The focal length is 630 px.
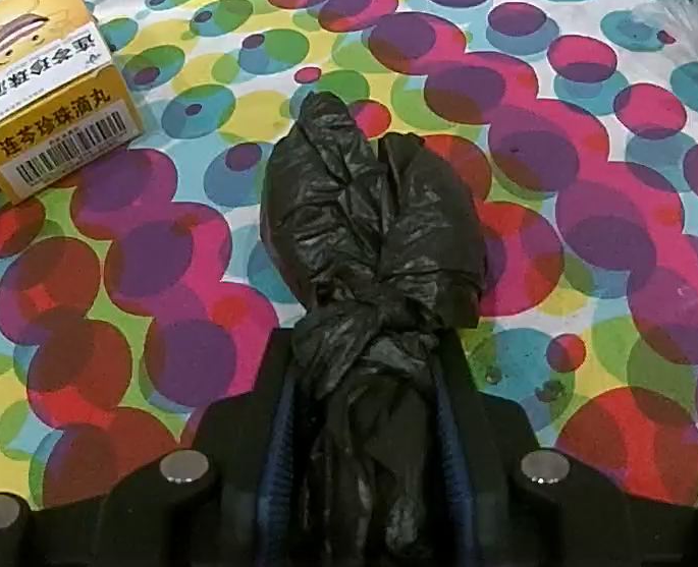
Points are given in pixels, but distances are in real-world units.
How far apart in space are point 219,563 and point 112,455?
0.074m

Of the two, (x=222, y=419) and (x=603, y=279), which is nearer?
(x=222, y=419)

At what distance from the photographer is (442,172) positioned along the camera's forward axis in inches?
5.06

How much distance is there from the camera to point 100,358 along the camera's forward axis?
5.72 inches

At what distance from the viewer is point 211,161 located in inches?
6.89

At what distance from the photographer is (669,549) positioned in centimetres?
6.8

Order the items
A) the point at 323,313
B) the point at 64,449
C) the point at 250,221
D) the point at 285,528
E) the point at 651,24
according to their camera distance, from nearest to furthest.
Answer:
the point at 285,528
the point at 323,313
the point at 64,449
the point at 250,221
the point at 651,24

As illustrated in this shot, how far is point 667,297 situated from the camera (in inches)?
5.25

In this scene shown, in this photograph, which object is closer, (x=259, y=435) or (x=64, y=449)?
(x=259, y=435)

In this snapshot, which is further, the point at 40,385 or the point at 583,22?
the point at 583,22

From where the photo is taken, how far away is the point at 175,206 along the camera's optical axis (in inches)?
6.62

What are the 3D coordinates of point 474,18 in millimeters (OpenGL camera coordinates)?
(43, 88, -194)

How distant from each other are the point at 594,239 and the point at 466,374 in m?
0.066

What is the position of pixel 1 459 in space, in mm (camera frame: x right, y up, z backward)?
(-84, -46, -133)

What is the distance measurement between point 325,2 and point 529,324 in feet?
0.465

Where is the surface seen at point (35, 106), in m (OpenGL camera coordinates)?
(-0.090, 0.047, -0.156)

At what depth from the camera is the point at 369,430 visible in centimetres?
9.7

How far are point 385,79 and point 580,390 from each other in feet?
0.360

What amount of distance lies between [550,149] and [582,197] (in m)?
0.018

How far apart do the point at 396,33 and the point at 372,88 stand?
0.094 feet

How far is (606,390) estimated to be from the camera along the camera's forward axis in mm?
125

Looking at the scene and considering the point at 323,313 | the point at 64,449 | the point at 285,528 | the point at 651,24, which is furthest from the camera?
the point at 651,24

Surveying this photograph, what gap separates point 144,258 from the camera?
0.160 meters
